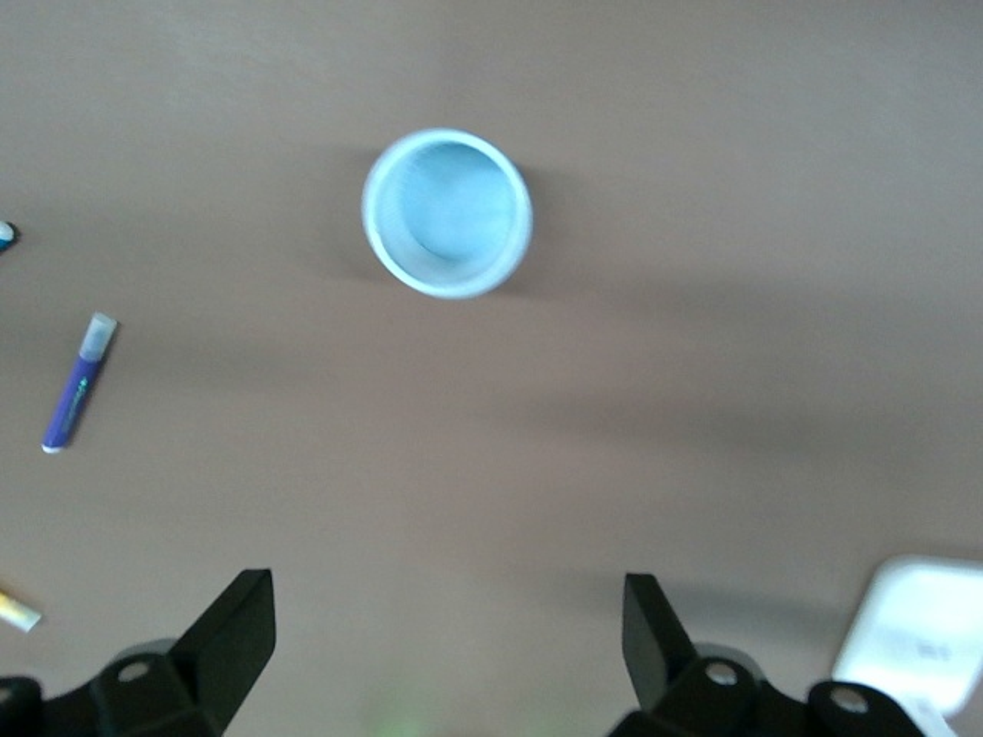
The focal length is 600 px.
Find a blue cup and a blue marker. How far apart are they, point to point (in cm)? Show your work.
Blue cup: at (446, 200), depth ≈ 41.6 cm
Blue marker: at (100, 329), depth ≈ 45.0 cm
Difference across the image ≈ 28.1 cm
Depth difference = 45.0 − 41.6 = 3.4 cm
Distance = √(difference across the image² + depth difference²) = √(28.1² + 3.4²) = 28.3 cm
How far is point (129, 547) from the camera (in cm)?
53.1
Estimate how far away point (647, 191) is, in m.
0.416
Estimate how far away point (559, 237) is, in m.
0.429
